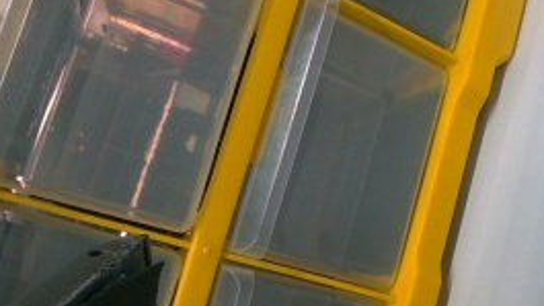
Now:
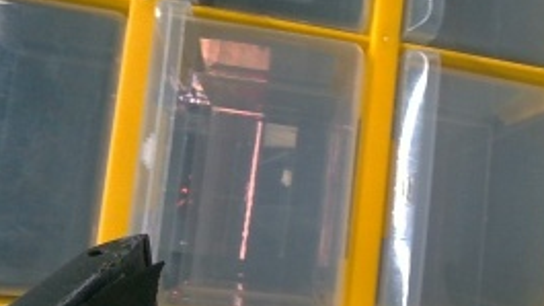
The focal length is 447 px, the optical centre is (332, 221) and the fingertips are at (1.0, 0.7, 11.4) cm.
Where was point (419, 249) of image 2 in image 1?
[284, 176]
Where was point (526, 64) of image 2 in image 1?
[419, 36]
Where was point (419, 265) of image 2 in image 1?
[281, 192]
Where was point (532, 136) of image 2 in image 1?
[415, 112]
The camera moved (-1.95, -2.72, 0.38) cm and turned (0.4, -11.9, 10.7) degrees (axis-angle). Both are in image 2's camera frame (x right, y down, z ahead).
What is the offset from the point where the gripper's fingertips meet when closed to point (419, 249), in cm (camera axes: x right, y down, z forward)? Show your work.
Match in image 1: (284, 176)
Lens distortion: small
Without the rotation = (284, 176) rotated by (-0.4, 11.9, -10.7) degrees = (369, 180)
Disparity in y = 180 − 249 = -69 px
Pixels from centre = 180 − 221 = -41 px
Depth = (focal length × move down − pixels from centre × move ahead) ÷ disparity = (447 × (-2.72) − (-41) × 0.38) ÷ (-69) = (-1215.84 − (-15.58)) ÷ (-69) = -1200.26 ÷ (-69) = 17.4 cm
Right of the camera = (x − centre x) × depth ÷ focal length = (419 − 332) × 17.4 ÷ 447 = 3.4 cm
Down from the camera = (y − centre y) × depth ÷ focal length = (249 − 221) × 17.4 ÷ 447 = 1.1 cm
Offset = (right, down, depth) − fingertips = (3.4, 1.1, 17.4) − (1.0, 0.7, 11.4) = (2.4, 0.4, 6.0) cm
Is that point where the fingertips would close? no
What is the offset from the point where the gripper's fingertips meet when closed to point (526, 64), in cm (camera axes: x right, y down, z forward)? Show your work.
Match in image 1: (419, 36)
Lens distortion: small
Without the rotation = (419, 36) rotated by (-0.4, 11.9, -10.7) degrees = (481, 7)
Disparity in y = 7 − 64 = -57 px
Pixels from centre = 7 − 221 = -214 px
Depth = (focal length × move down − pixels from centre × move ahead) ÷ disparity = (447 × (-2.72) − (-214) × 0.38) ÷ (-57) = (-1215.84 − (-81.32)) ÷ (-57) = -1134.52 ÷ (-57) = 19.9 cm
Right of the camera = (x − centre x) × depth ÷ focal length = (526 − 332) × 19.9 ÷ 447 = 8.6 cm
Down from the camera = (y − centre y) × depth ÷ focal length = (64 − 221) × 19.9 ÷ 447 = -7.0 cm
Offset = (right, down, depth) − fingertips = (8.6, -7.0, 19.9) − (1.0, 0.7, 11.4) = (7.6, -7.7, 8.5) cm
Is that point where the fingertips would close? no
